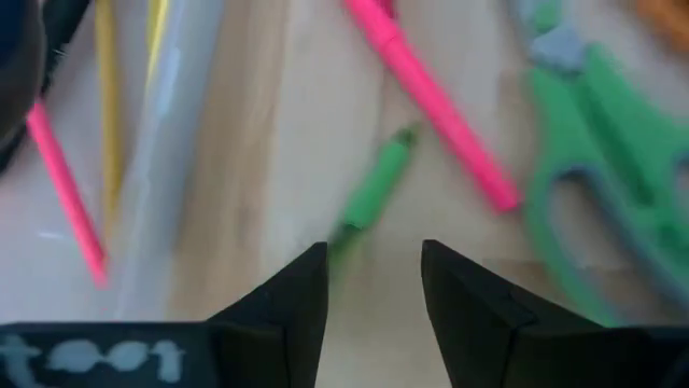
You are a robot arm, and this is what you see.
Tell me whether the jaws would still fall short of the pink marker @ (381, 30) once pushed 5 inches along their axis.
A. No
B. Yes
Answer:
A.
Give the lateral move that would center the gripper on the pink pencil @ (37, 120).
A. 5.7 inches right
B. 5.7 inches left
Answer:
B.
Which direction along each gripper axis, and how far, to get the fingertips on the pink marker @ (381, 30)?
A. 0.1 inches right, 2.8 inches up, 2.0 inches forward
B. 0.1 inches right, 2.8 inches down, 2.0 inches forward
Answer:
A.
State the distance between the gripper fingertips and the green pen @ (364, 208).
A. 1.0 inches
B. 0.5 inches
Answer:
A.
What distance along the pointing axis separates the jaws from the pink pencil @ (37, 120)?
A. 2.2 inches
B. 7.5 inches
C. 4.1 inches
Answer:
A.
